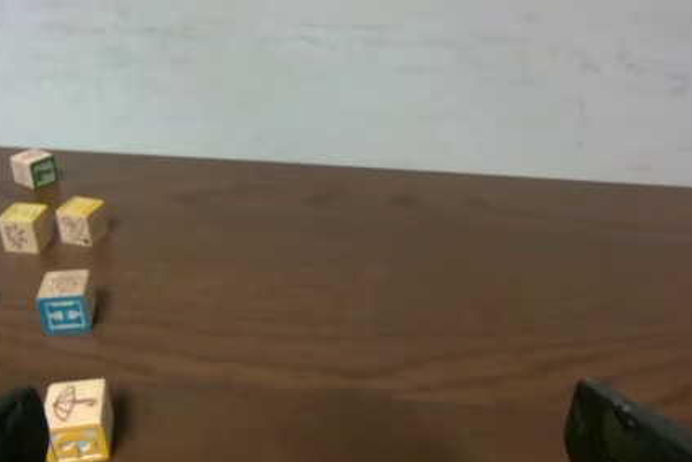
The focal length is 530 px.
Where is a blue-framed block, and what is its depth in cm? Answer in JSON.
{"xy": [67, 319], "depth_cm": 35.0}
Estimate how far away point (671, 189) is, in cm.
60.9
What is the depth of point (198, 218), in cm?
49.7
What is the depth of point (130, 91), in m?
0.58
